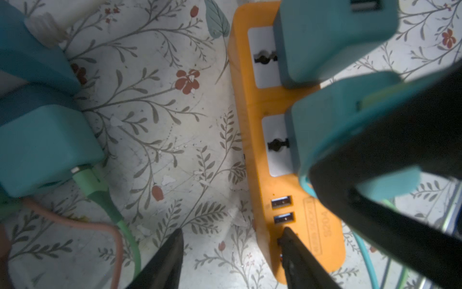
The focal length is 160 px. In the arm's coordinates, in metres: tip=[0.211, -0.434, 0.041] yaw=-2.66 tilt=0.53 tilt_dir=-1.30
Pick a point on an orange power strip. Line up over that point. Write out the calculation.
Orange power strip: at (316, 226)
Spot straight below the gripper: (226, 217)
Gap right in the image ~ 0.049 m
Gap up in the image ~ 0.005 m (as if seen from straight overhead; perspective puts the point's pixel below the landing spot)
Image right, in the arm's axes = (cos(yaw), sin(yaw)) = (cos(-2.66), sin(-2.66)) = (-0.886, -0.463)
Image up, in the arm's axes = (-sin(yaw), cos(yaw)) = (0.463, -0.886)
Move = gap right * image right + gap up * image up = 0.049 * (-0.886, -0.463) + 0.005 * (0.463, -0.886) = (-0.041, -0.027) m
Target = tip + move = (0.211, -0.434) + (-0.041, -0.027) = (0.170, -0.461) m
Length of the move = sqrt((-0.041)**2 + (-0.027)**2) = 0.049 m
Lined up before the move (within 0.02 m)? 0.049 >= 0.02, so no
